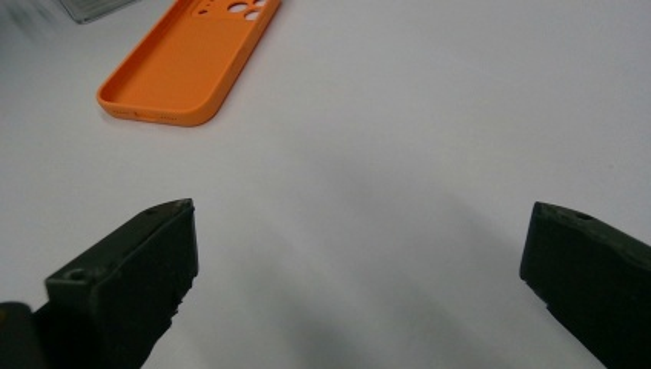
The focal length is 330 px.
Tell me the distance from the viewpoint to the spot at (321, 51).
8.6 inches

Tell me the distance from the viewpoint to the spot at (221, 145).
7.0 inches

Tell me the distance from the viewpoint to the spot at (561, 277).
3.0 inches

Tell me the distance from the viewpoint to the spot at (446, 306).
4.8 inches

Tell me the distance from the viewpoint to the spot at (493, 186).
5.9 inches

